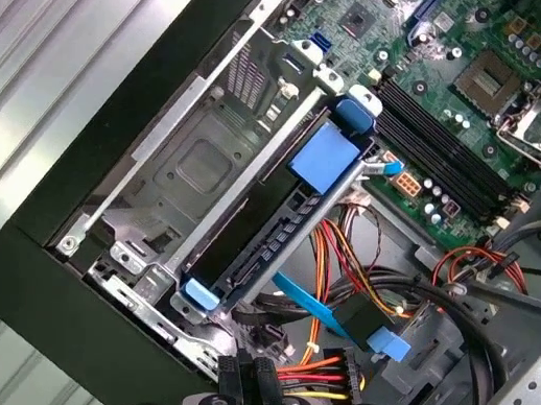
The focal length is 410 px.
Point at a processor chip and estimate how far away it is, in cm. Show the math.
Location: (489, 85)
Edge pixels: (469, 66), (509, 101)
Size in the image = sqrt((509 - 469)^2 + (101 - 66)^2) = 53 px
Physical size ≈ 4.2 cm
Distance = focal length * physical size / size in the image = 410 * 4.2 / 53 = 32.5 cm
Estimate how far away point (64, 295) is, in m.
0.172
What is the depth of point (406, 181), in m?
0.319
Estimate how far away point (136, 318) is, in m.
0.179
